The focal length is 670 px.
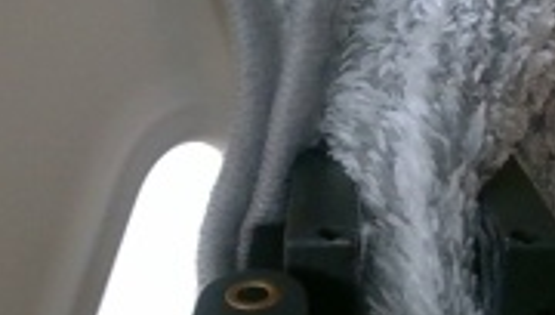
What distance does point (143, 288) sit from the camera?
21.4 centimetres

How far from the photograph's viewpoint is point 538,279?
7.4 centimetres

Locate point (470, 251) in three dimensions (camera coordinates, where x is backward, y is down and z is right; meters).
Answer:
(-0.082, 0.012, 0.024)

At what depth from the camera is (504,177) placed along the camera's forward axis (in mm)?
88

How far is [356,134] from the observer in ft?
0.30

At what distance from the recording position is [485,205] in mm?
82

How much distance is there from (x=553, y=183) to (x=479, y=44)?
0.113 feet

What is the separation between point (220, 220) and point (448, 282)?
40 millimetres

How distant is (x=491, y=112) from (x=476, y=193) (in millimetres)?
11

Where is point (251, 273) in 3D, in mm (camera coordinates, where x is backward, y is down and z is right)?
(-78, 13, -3)

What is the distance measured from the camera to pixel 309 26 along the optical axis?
93mm

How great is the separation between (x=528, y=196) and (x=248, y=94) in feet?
0.14

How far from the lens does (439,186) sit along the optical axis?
8.3 centimetres

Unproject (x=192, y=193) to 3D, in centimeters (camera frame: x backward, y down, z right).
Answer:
(-22.1, 1.2, -2.7)

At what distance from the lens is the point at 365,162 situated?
0.290 feet

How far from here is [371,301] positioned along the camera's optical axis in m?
0.08
